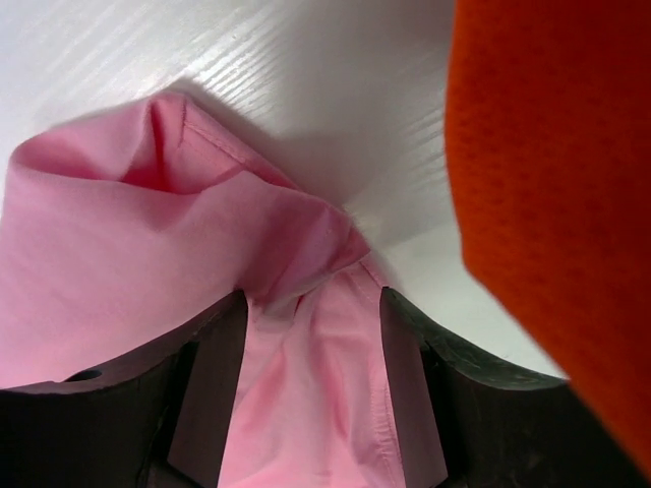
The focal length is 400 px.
Project the fingertip-to-magenta cloth @ (x=143, y=214) vector onto the approach axis: how long is it? Measure in mm. No need to be exact.
=> 18 millimeters.
Which way is the magenta cloth @ (x=143, y=214) from the gripper, left or right?
=> Left, judging by the image.
